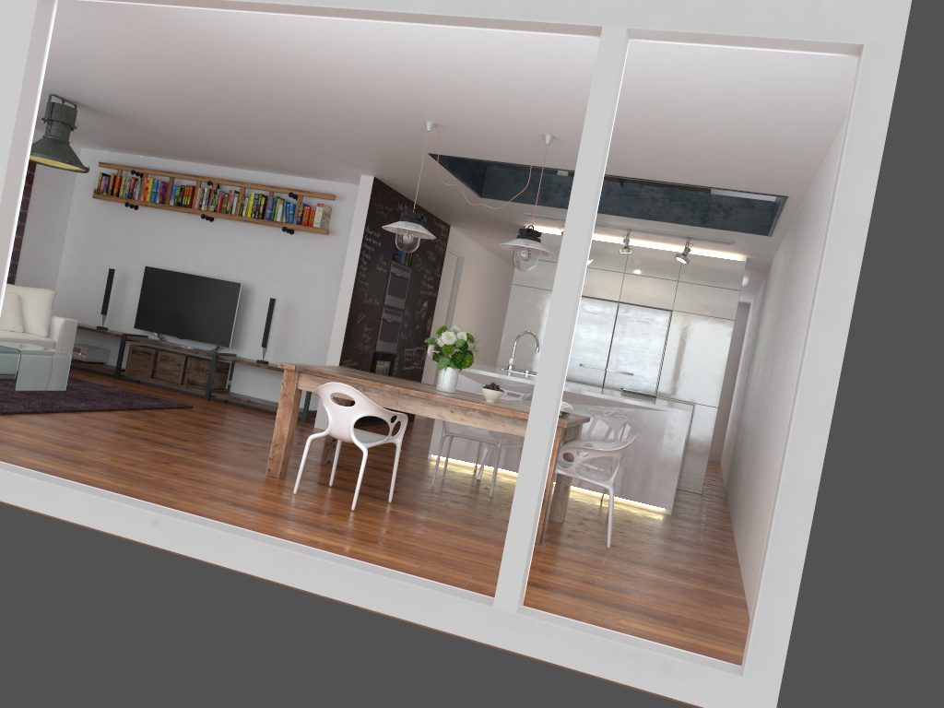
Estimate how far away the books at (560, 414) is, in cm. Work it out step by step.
Edges: (528, 415), (572, 415)
True span ≈ 27.5 cm
Span in pixels = 572 - 528 = 44 px
Focal length ≈ 820 px
Depth = focal length * true span / span in pixels = 820 * 27.5 / 44 = 512.5 cm
